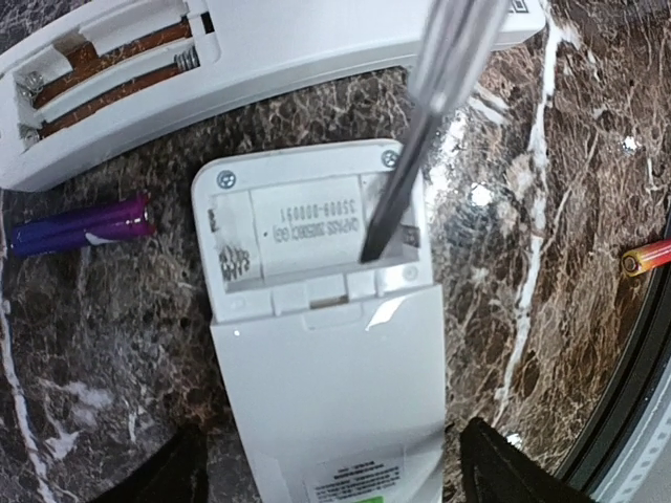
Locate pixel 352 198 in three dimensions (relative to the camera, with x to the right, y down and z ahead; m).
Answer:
(0.006, -0.012, 0.079)

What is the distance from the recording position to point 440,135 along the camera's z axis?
0.094 meters

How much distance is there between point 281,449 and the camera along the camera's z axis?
3.18 inches

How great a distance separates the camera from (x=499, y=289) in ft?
0.338

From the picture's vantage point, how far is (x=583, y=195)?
10.4cm

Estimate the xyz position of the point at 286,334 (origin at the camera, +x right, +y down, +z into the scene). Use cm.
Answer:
(-0.9, 1.8, 7.7)

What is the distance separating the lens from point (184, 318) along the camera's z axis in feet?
0.294

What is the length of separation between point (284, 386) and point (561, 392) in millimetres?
113

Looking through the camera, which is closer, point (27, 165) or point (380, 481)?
point (27, 165)

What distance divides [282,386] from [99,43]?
9.3cm

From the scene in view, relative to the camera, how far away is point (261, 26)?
0.207 ft

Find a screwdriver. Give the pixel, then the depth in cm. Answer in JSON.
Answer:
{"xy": [409, 157], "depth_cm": 8.2}

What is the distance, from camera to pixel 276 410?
0.079 meters

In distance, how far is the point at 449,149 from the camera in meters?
0.094

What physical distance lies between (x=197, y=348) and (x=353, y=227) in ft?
0.174

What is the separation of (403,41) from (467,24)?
0.75 inches

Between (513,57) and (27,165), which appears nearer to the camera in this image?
(27,165)
